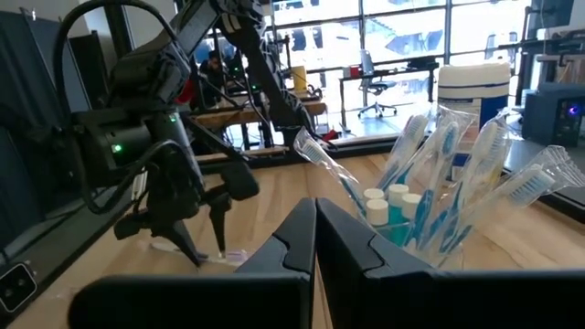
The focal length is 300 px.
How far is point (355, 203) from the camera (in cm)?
35.9
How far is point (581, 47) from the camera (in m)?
2.878
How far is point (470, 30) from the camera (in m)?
3.839
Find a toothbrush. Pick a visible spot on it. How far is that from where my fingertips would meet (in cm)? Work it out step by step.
Where the fingertips would meet: at (320, 211), depth ≈ 10.9 cm
Toothbrush: at (448, 140), depth ≈ 25.8 cm
Ahead = object depth − fingertip depth = 25.8 − 10.9 = 14.9 cm
Right of the fingertips ≈ 12.7 cm
Down from the fingertips ≈ -3.7 cm
Straight-line distance = √(ahead² + right² + down²) = √(14.9² + 12.7² + (-3.7)²) = 19.9 cm
